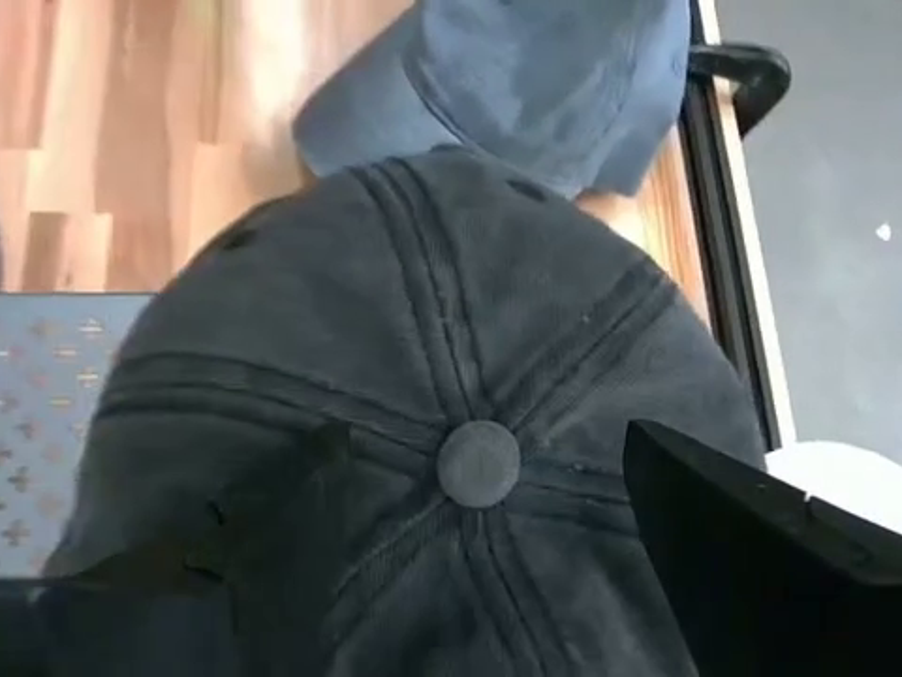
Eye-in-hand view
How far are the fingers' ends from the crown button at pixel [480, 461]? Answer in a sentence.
The crown button at pixel [480, 461] sits 0.7 cm from the gripper's fingertips.
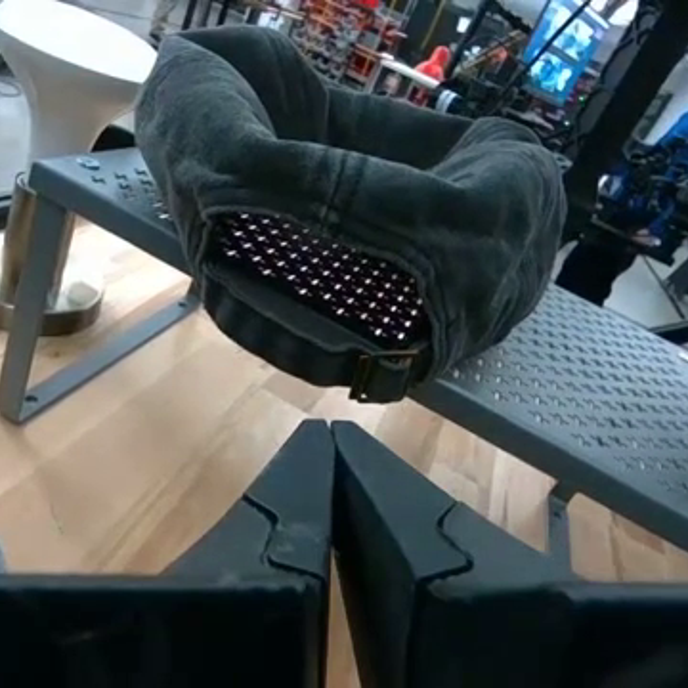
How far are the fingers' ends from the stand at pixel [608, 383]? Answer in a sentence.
The stand at pixel [608, 383] sits 22.8 cm from the gripper's fingertips.
